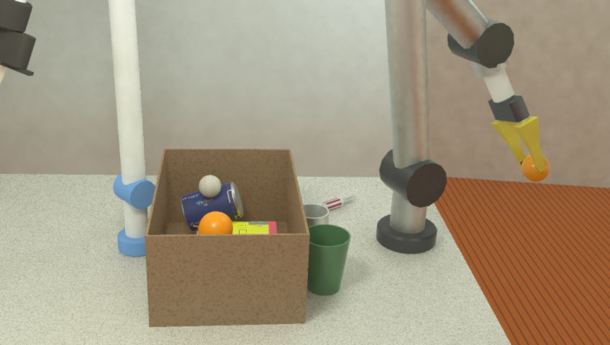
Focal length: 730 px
Work out how far pixel (124, 297) is from the screwdriver at pixel (337, 203). Reply in plain English.
That's roughly 1.8 ft.
Work out how far the ball at pixel (209, 186) is from the cup at pixel (326, 258). Reply in plain English.
That's roughly 0.9 ft.
Work out how far pixel (352, 151) is from pixel (457, 270). Reply in plain English.
That's roughly 2.2 ft.
Work out how far pixel (316, 296) is from pixel (221, 156). Reply in plain English.
That's roughly 1.2 ft.
Work out how far pixel (421, 183) is from pixel (155, 303). Reply in plain English.
That's roughly 1.8 ft.
